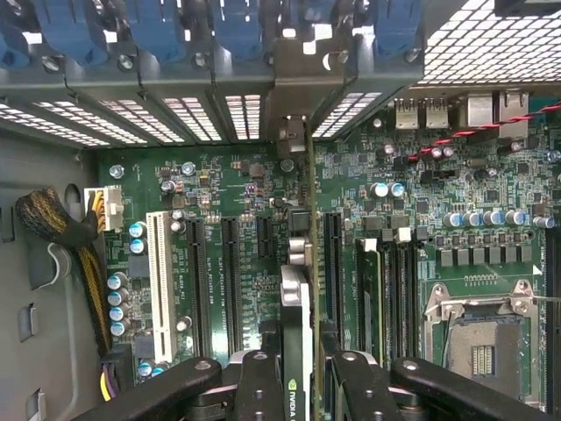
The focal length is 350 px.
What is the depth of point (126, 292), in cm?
20.4
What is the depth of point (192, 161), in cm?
20.6
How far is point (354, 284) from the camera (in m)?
0.214
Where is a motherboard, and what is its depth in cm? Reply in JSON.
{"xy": [431, 249], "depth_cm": 21.6}
